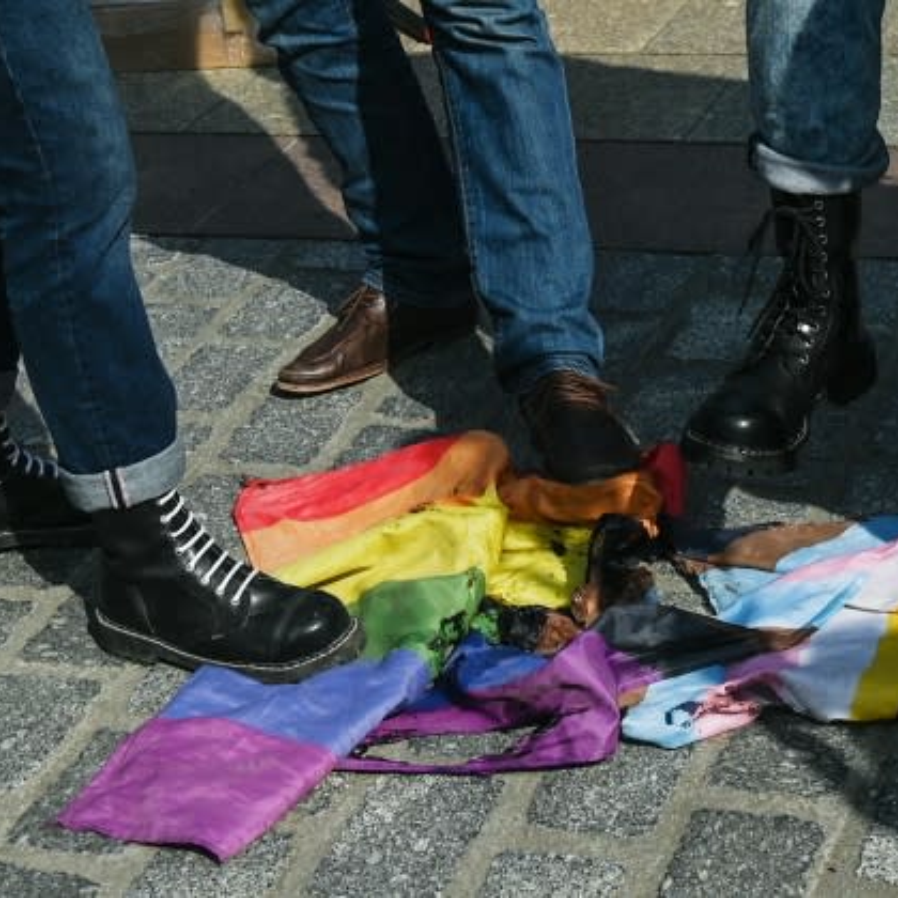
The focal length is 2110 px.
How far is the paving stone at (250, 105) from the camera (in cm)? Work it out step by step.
Edges: (197, 124), (314, 129)
Physical size ≈ 30.5 cm
Size in pixels = √((314 - 197)² + (129 - 124)²) = 117 px
Depth = focal length · physical size / size in pixels = 2110 · 30.5 / 117 = 550.0 cm
